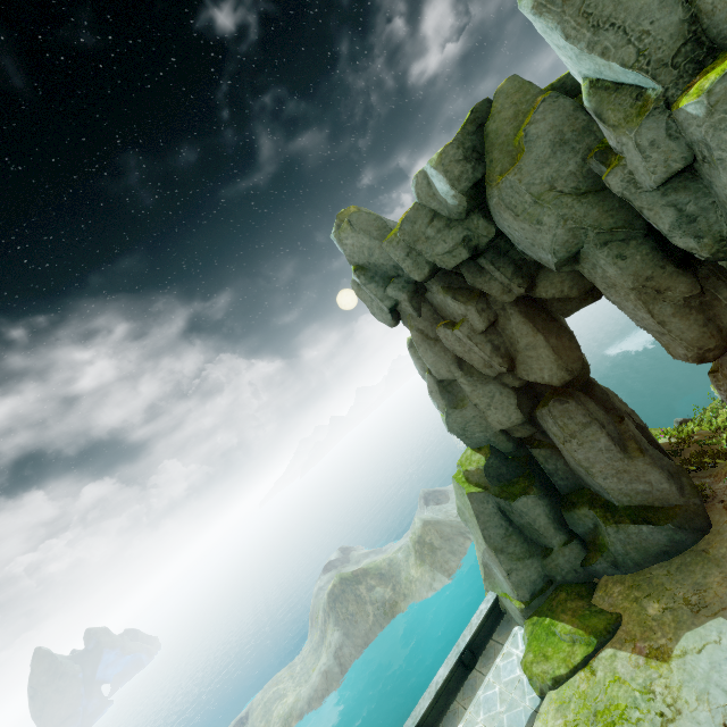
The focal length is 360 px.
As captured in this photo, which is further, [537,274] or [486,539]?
[486,539]

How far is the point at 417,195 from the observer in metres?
12.4

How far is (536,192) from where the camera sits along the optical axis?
9367mm

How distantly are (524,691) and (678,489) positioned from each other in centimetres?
985

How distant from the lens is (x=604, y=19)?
625 cm

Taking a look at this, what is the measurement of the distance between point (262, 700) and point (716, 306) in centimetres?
6637

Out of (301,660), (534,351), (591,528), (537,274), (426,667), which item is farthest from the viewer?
(301,660)

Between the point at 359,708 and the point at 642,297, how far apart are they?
50952mm

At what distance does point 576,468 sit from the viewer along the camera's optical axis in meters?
16.0

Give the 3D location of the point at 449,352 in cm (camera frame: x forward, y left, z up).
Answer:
(1728, -408, 51)

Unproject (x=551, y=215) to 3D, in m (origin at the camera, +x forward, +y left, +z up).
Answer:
(9.21, -4.76, 3.76)

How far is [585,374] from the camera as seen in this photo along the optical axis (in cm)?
1589

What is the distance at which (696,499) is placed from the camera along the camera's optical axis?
13.7m

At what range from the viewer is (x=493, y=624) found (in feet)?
58.5

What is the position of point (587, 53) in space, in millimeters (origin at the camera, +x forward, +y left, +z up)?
(6625, -4089, 5642)

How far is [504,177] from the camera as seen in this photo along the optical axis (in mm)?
9734

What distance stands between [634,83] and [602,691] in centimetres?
1653

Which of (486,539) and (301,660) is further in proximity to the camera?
(301,660)

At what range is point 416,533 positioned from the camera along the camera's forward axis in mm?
50625

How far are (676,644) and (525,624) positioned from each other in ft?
19.7

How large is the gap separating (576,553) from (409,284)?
1411 cm

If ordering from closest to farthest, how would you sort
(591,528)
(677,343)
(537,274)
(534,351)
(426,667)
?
(677,343) < (537,274) < (534,351) < (591,528) < (426,667)

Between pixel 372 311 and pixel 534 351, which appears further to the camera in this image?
pixel 372 311
